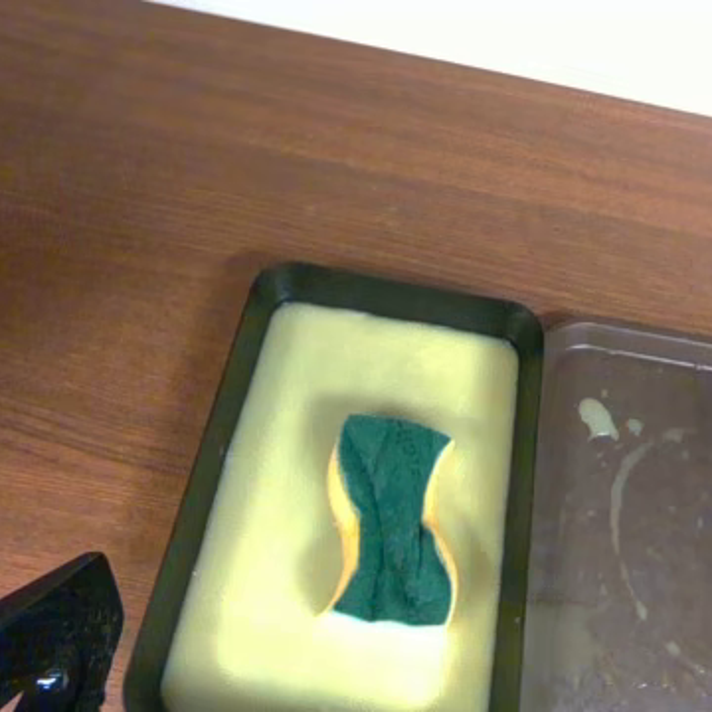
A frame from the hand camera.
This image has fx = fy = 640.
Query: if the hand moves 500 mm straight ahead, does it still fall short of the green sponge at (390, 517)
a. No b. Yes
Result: a. No
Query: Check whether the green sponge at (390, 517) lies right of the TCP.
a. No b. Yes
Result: a. No
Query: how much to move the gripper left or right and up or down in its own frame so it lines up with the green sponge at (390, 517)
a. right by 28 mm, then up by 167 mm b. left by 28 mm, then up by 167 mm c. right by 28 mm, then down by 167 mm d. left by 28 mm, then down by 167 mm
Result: d. left by 28 mm, then down by 167 mm
